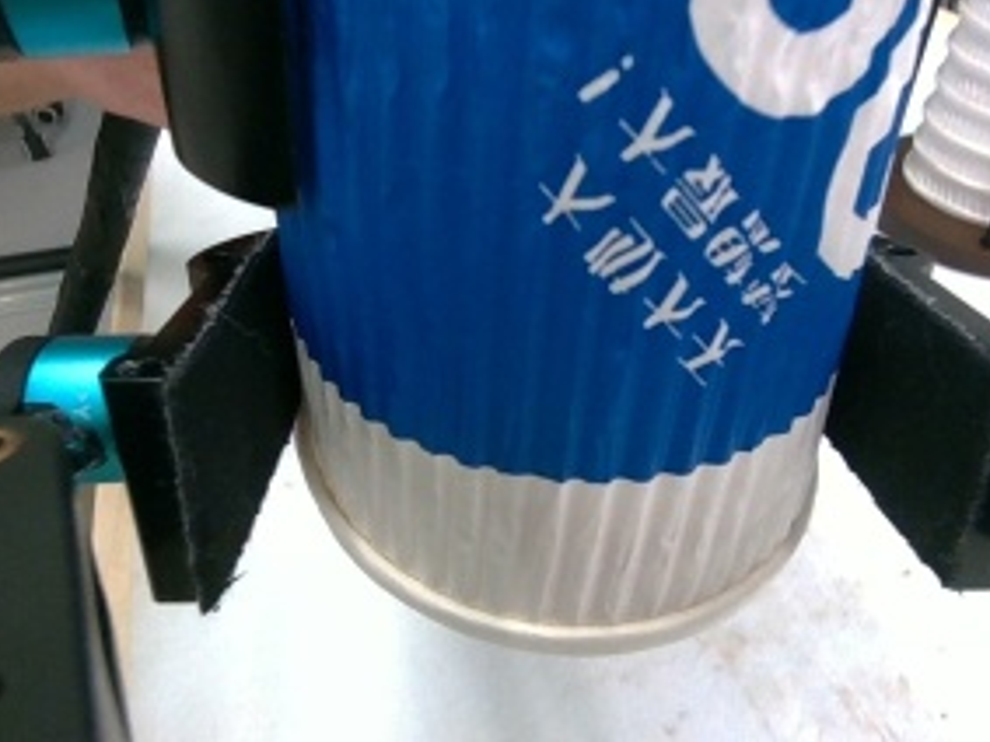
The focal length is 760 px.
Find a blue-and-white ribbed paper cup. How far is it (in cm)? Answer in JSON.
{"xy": [606, 75], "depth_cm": 5.7}
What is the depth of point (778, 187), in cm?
6.5
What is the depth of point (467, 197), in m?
0.073
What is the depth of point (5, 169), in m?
1.634
